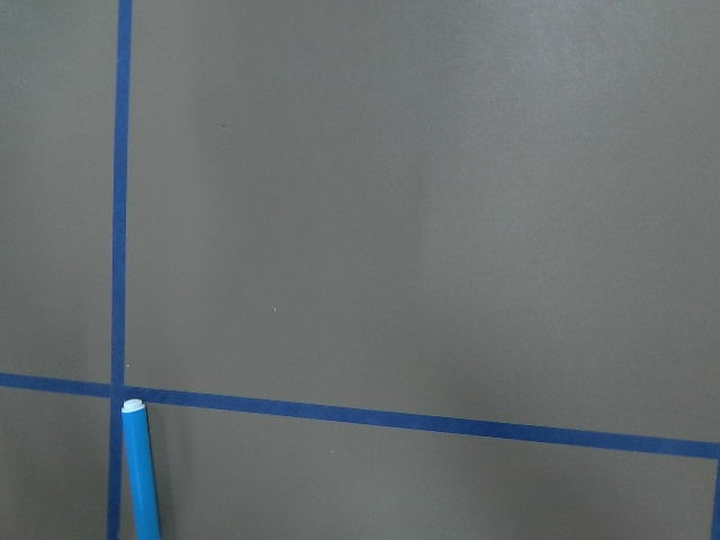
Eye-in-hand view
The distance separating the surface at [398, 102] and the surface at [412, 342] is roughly 15 centimeters.
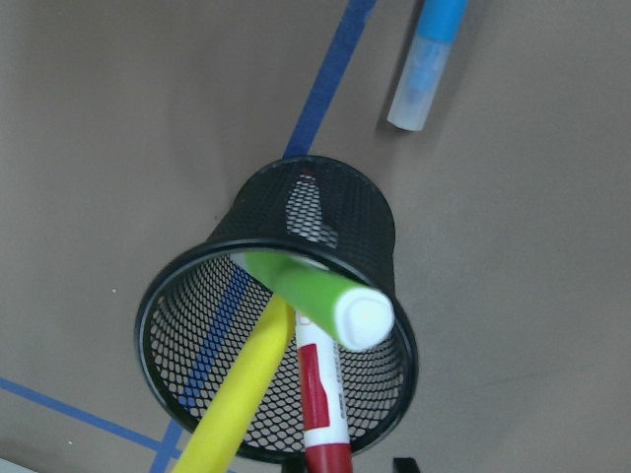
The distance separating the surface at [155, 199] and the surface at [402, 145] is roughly 12 centimeters.
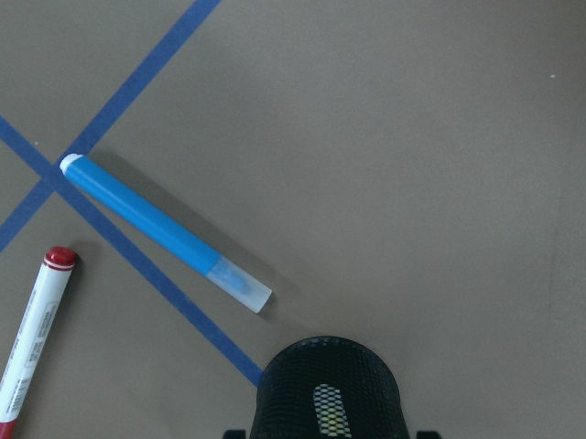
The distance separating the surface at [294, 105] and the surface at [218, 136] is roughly 4 centimeters.
